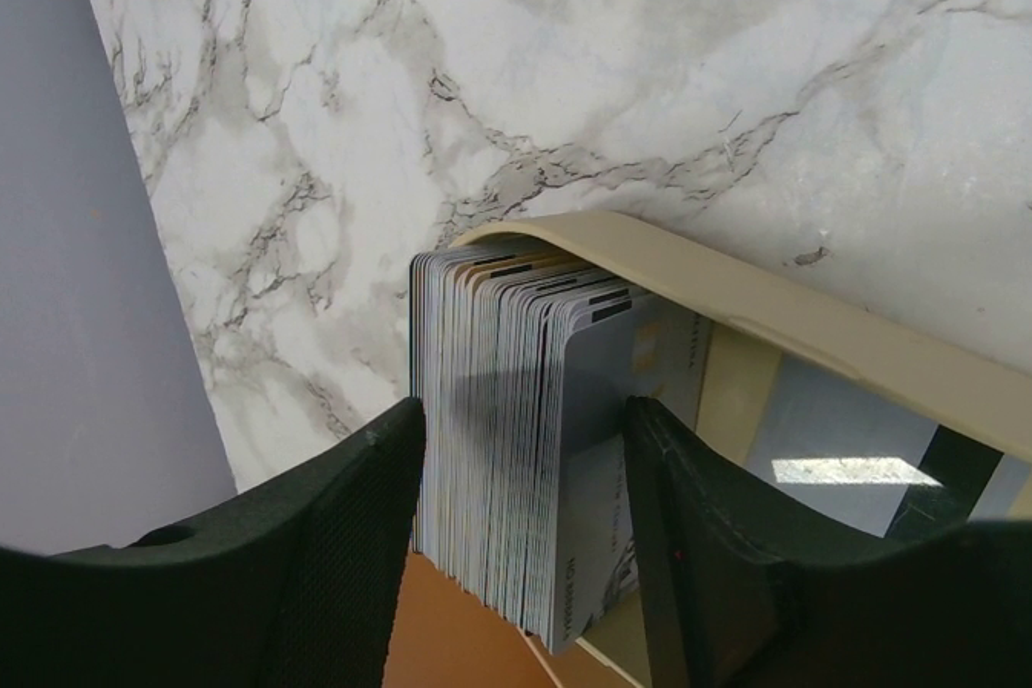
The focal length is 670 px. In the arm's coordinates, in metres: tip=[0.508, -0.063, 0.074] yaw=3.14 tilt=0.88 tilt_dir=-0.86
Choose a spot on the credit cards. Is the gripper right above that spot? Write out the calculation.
Credit cards: pixel (514, 412)
Where the gripper would land: (524, 411)
Offset right in the image: about 0.004 m
Offset up in the image: about 0.003 m
Image right, in the arm's axes = (cos(yaw), sin(yaw)) = (cos(3.14), sin(3.14)) = (-1.000, 0.002)
Image up, in the arm's axes = (-sin(yaw), cos(yaw)) = (-0.002, -1.000)
Move = offset right * image right + offset up * image up = 0.004 * (-1.000, 0.002) + 0.003 * (-0.002, -1.000) = (-0.004, -0.003) m
Target = tip + move = (0.508, -0.063) + (-0.004, -0.003) = (0.504, -0.066) m
Distance to move = sqrt((-0.004)^2 + (-0.003)^2) = 0.005 m
Lined up (within 0.02 m)? 0.005 < 0.02, so yes
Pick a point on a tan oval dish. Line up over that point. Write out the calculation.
Tan oval dish: pixel (851, 344)
Where the gripper would land: (524, 411)
Offset right in the image: about 0.062 m
Offset up in the image: about 0.022 m
Image right, in the arm's axes = (cos(yaw), sin(yaw)) = (cos(3.14), sin(3.14)) = (-1.000, 0.002)
Image up, in the arm's axes = (-sin(yaw), cos(yaw)) = (-0.002, -1.000)
Move = offset right * image right + offset up * image up = 0.062 * (-1.000, 0.002) + 0.022 * (-0.002, -1.000) = (-0.062, -0.022) m
Target = tip + move = (0.508, -0.063) + (-0.062, -0.022) = (0.446, -0.085) m
Distance to move = sqrt((-0.062)^2 + (-0.022)^2) = 0.066 m
Lined up before moving (within 0.02 m)? 0.066 >= 0.02, so no
